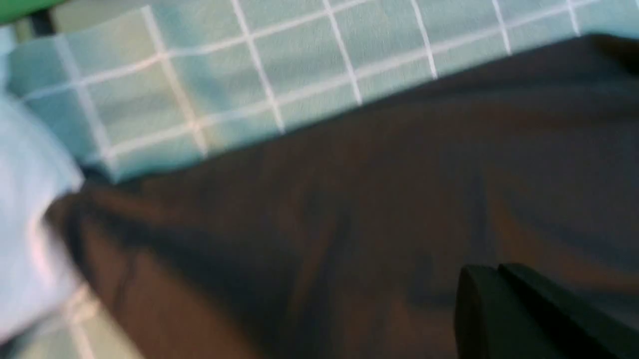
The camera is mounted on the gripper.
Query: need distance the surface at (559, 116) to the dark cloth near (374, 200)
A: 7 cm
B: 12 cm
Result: B: 12 cm
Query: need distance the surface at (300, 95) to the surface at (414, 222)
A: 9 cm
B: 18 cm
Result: A: 9 cm
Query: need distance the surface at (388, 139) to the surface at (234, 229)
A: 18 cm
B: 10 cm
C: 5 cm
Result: B: 10 cm
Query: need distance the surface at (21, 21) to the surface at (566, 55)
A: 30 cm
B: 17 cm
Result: A: 30 cm
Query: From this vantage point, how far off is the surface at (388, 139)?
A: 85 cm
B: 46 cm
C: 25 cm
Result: C: 25 cm
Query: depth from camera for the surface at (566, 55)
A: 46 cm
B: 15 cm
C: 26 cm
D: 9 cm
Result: C: 26 cm
